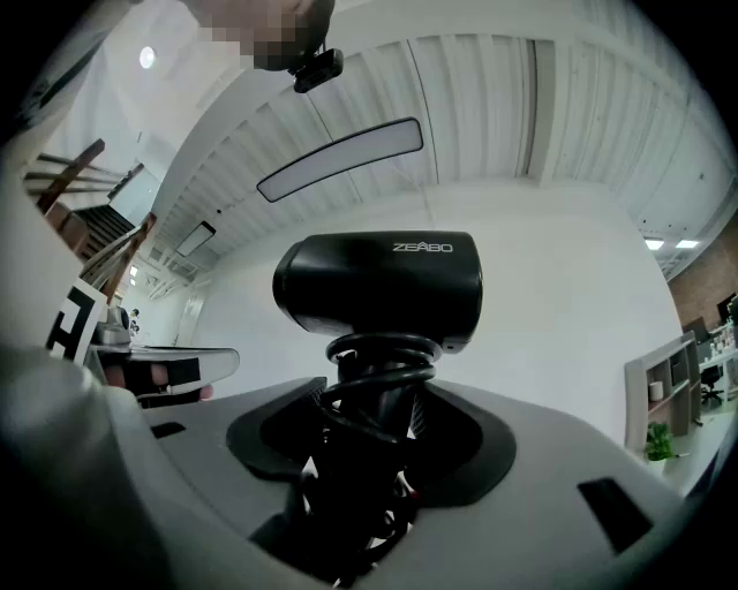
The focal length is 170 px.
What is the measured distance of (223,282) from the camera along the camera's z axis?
1.979 meters

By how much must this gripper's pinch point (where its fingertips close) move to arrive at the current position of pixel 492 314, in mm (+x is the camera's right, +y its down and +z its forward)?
(623, 48, 658)

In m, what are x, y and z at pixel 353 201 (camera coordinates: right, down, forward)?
(-0.156, -0.886, 1.543)

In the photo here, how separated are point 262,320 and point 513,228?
6.651 ft

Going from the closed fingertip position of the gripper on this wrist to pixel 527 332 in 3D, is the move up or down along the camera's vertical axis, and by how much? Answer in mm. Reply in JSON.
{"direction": "down", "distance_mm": 134}

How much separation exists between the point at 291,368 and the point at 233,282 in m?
1.542

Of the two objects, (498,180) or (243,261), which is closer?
(498,180)

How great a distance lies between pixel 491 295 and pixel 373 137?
105.5cm

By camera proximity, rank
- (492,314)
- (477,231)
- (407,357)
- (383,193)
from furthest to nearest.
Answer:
(383,193), (477,231), (492,314), (407,357)

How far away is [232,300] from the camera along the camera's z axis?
1.688 meters

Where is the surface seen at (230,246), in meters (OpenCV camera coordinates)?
(-2.171, -0.745, 2.236)

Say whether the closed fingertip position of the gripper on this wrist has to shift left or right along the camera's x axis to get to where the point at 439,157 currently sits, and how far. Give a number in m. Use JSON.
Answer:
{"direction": "right", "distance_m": 0.531}

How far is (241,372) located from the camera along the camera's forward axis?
1.197m

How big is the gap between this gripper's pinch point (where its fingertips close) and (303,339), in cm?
113.2

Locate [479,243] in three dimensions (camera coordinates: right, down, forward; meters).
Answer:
(0.680, -0.312, 0.960)

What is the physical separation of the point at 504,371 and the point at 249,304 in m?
2.011

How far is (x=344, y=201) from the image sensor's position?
60.78 inches

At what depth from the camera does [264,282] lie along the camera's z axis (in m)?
1.562

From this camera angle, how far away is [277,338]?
1.206 meters

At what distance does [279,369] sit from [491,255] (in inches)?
61.46

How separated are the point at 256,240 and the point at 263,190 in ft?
4.146

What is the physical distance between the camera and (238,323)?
4.832ft

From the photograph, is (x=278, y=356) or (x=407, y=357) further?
(x=278, y=356)

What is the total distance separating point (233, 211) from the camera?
5.354 feet

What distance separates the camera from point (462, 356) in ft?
2.408

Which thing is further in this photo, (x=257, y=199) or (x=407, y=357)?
(x=257, y=199)

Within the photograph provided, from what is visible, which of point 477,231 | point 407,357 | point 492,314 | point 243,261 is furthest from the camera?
point 243,261
